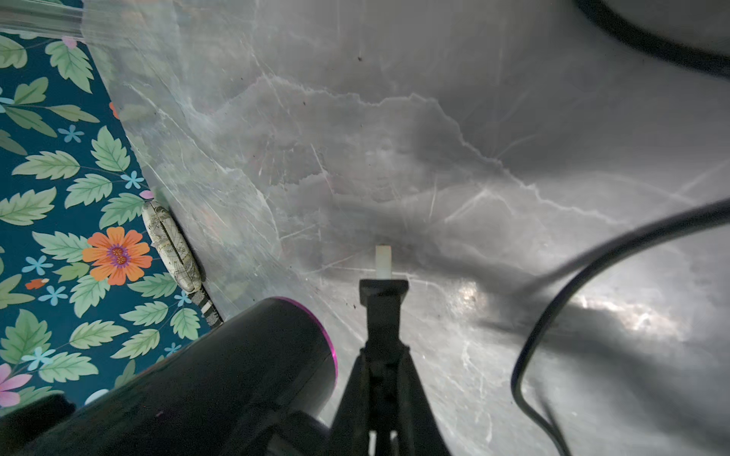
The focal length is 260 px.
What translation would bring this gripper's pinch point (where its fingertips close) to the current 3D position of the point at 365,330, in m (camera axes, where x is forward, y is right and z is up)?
(0.130, -0.010, -0.039)

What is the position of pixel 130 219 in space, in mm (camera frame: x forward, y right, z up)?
(504, -486, 4)

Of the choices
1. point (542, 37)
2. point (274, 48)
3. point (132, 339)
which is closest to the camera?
point (542, 37)

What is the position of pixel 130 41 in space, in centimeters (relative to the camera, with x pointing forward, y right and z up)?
(32.1, -31.0, 21.1)

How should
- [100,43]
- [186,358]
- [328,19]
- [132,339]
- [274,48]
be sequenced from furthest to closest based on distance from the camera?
1. [132,339]
2. [100,43]
3. [274,48]
4. [328,19]
5. [186,358]

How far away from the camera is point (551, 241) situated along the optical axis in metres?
0.119

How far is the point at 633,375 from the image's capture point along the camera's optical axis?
11.7 centimetres

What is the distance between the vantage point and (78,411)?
10.1 centimetres

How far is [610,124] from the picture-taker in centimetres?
9.5

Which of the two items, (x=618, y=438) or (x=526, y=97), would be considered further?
(x=618, y=438)

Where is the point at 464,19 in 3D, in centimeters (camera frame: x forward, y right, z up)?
(11.1, 3.8, 8.2)

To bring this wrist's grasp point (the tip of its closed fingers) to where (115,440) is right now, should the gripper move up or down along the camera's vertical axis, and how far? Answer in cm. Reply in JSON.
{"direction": "down", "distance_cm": 2.2}

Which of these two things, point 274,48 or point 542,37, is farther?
point 274,48

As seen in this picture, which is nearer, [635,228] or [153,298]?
[635,228]

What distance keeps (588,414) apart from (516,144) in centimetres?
13.7

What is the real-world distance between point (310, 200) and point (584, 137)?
0.578 ft

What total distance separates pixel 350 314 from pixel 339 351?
59 mm

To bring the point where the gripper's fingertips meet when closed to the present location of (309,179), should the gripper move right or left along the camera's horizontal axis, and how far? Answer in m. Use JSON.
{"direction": "left", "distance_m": 0.054}

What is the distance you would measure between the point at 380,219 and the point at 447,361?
4.13 inches

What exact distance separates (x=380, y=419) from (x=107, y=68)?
2.004ft

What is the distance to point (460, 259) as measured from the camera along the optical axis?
0.149 metres

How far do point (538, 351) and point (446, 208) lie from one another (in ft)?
0.288

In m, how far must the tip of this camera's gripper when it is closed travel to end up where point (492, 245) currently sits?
0.082

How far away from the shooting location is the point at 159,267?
53.8 cm

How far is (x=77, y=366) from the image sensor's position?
453 mm

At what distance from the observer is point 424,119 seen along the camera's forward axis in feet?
0.443

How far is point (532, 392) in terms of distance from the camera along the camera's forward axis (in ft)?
0.491
